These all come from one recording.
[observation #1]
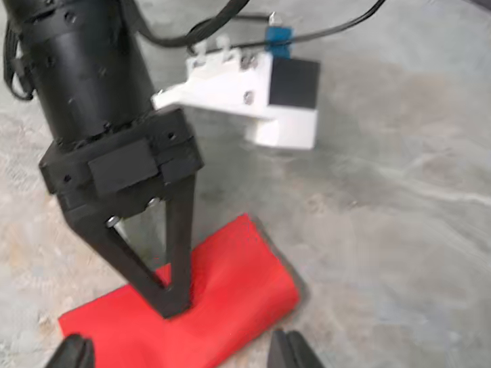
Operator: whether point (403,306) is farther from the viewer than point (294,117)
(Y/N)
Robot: Y
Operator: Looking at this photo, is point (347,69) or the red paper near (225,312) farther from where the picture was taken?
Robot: Probably point (347,69).
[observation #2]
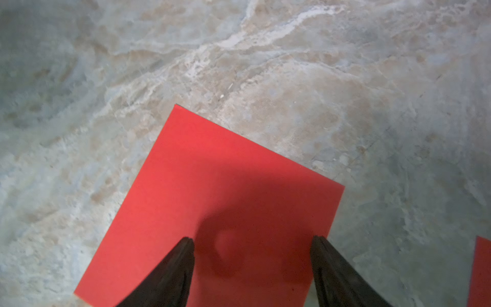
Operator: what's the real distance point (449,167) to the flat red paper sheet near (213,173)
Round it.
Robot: That's roughly 0.15 m.
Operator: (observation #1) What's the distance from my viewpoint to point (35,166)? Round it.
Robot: That's 0.32 m.
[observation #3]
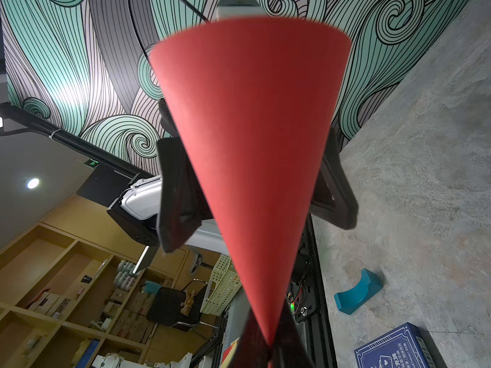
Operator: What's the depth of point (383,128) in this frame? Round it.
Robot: Approximately 0.45 m.
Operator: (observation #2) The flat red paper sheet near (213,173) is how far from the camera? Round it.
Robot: Depth: 0.11 m.
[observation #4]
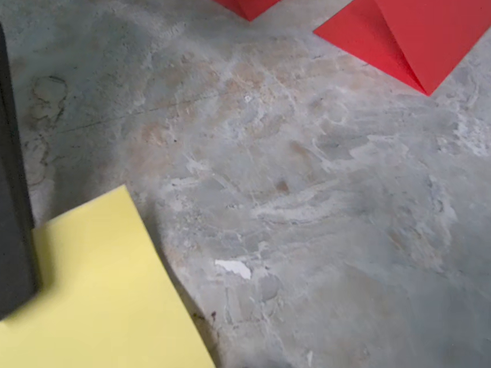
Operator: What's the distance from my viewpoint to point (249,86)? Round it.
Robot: 0.16 m, roughly.
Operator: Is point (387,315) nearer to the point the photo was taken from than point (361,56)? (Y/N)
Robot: Y
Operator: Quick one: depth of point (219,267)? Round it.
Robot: It's about 0.12 m away.
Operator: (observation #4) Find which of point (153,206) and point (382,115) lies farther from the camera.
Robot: Point (382,115), I'd say.
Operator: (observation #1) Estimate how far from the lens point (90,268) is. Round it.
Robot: Point (90,268) sits about 0.28 m away.
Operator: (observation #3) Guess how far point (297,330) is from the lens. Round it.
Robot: I'd say 0.07 m.
